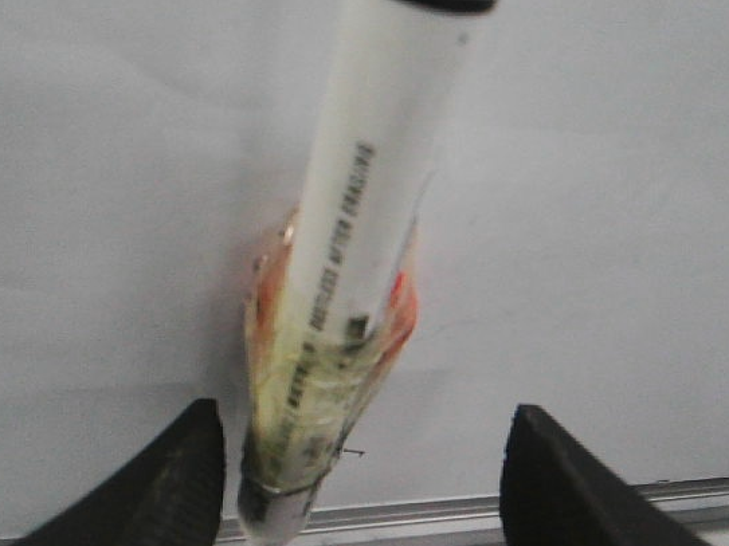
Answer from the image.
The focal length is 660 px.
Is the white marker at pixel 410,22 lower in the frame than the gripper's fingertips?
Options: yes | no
no

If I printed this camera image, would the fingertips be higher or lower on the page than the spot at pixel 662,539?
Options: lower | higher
higher

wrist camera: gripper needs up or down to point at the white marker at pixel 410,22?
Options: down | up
up

